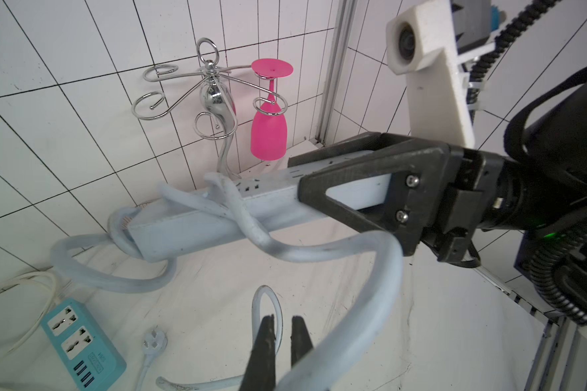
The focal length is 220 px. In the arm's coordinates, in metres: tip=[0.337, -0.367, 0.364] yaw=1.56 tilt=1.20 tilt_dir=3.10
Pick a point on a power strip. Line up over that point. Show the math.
Power strip: pixel (94, 362)
Going straight down, the gripper lands at: (262, 390)
Offset right in the picture ≈ -0.253 m
Offset up in the picture ≈ 0.026 m
Picture right, in the arm's axes = (cos(yaw), sin(yaw)) = (cos(1.56), sin(1.56)) = (0.011, 1.000)
Picture up, in the arm's axes = (-sin(yaw), cos(yaw)) = (-1.000, 0.011)
Move = offset right * picture right + offset up * picture up = -0.253 * (0.011, 1.000) + 0.026 * (-1.000, 0.011) = (-0.029, -0.253) m
Target = tip + move = (0.337, -0.367) + (-0.029, -0.253) = (0.308, -0.620) m
Length of the move = sqrt((-0.029)^2 + (-0.253)^2) = 0.255 m
Lined up before the move (within 0.02 m)? 0.255 >= 0.02, so no
